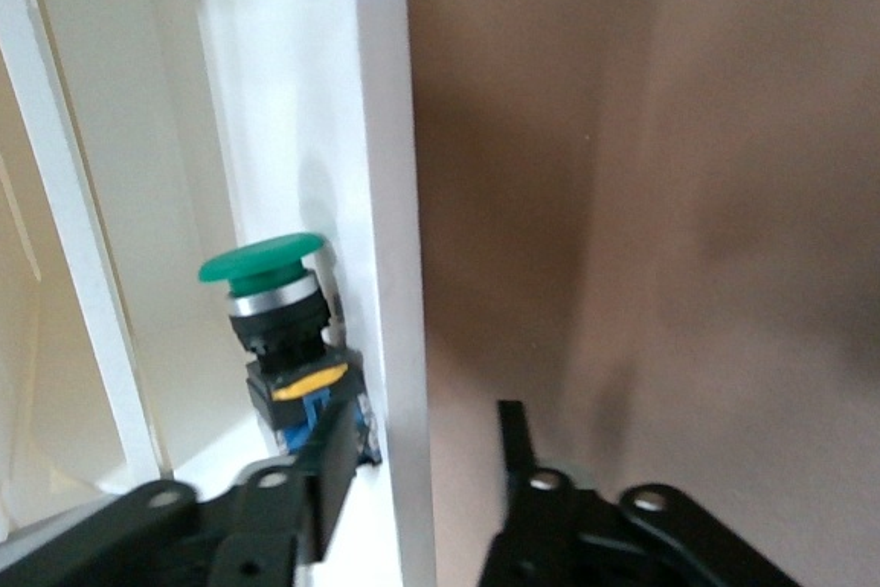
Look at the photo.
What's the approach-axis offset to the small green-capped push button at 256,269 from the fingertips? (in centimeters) 1.3 centimeters
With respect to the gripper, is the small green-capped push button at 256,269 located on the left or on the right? Left
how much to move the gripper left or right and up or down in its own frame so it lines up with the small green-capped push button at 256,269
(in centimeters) Left by 4.9 centimeters / up by 5.0 centimeters
